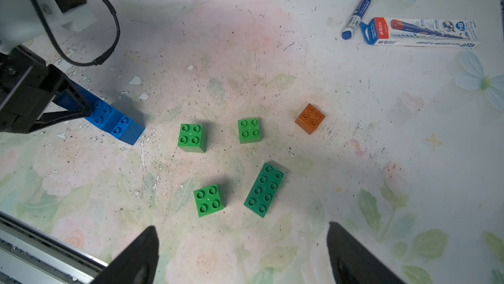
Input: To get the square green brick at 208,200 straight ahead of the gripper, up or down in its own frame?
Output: Shift down.
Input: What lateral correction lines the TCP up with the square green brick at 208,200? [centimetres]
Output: Something like 4cm left.
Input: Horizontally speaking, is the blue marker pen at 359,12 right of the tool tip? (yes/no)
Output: Yes.
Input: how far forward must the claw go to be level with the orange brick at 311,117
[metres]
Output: Approx. 0.20m.
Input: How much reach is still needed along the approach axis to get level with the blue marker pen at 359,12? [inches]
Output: Still 13in.
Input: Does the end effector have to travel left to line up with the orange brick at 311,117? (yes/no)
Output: No.
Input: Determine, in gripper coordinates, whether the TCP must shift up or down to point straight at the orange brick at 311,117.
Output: The gripper should go down.
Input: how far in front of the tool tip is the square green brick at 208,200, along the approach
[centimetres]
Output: About 11cm, forward only.
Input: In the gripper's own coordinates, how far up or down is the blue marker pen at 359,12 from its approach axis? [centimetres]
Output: Move 10cm up.
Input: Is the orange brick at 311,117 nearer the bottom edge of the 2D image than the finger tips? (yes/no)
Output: No.
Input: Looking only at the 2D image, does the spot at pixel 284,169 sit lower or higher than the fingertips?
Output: The spot at pixel 284,169 is higher in the 2D image.
